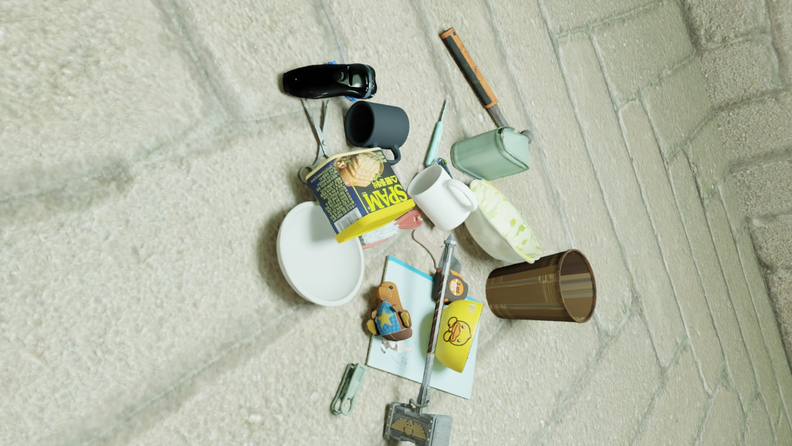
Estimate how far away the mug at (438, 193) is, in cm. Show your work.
Opposite edges: (420, 171), (464, 220)
Actual size across the line of sight ≈ 11.3 cm
Apparent size = √((464 − 420)² + (220 − 171)²) = 66 px
Focal length ≈ 570 px
Depth = focal length × actual size ÷ apparent size = 570 × 11.3 ÷ 66 = 97.6 cm
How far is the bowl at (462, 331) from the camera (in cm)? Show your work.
Opposite edges: (465, 299), (448, 367)
Actual size across the line of sight ≈ 11.5 cm
Apparent size = √((465 − 448)² + (367 − 299)²) = 70 px
Depth = focal length × actual size ÷ apparent size = 570 × 11.5 ÷ 70 = 93.6 cm
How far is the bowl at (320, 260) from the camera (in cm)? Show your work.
Opposite edges: (315, 202), (316, 304)
Actual size across the line of sight ≈ 14.2 cm
Apparent size = √((316 − 315)² + (304 − 202)²) = 102 px
Depth = focal length × actual size ÷ apparent size = 570 × 14.2 ÷ 102 = 79.4 cm
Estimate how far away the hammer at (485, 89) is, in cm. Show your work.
Opposite edges: (445, 30), (530, 143)
Actual size across the line of sight ≈ 29.1 cm
Apparent size = √((530 − 445)² + (143 − 30)²) = 141 px
Depth = focal length × actual size ÷ apparent size = 570 × 29.1 ÷ 141 = 117.6 cm
